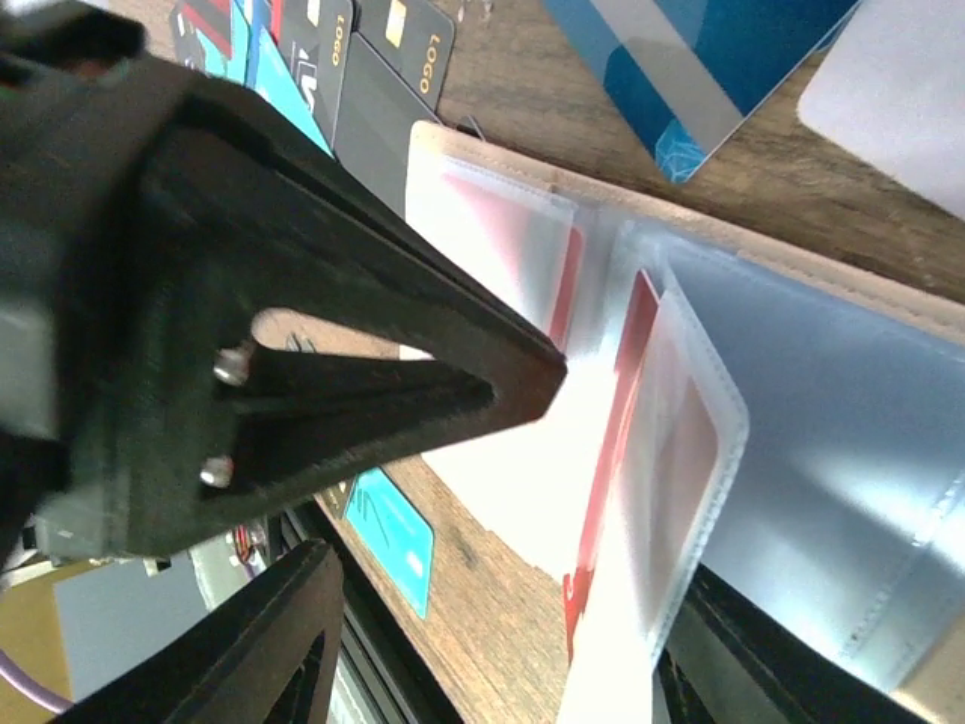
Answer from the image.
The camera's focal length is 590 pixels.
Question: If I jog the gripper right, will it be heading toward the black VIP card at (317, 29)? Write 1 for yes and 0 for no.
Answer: 0

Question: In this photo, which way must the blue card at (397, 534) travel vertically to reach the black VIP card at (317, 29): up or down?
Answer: Up

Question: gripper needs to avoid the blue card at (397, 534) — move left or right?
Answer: Right

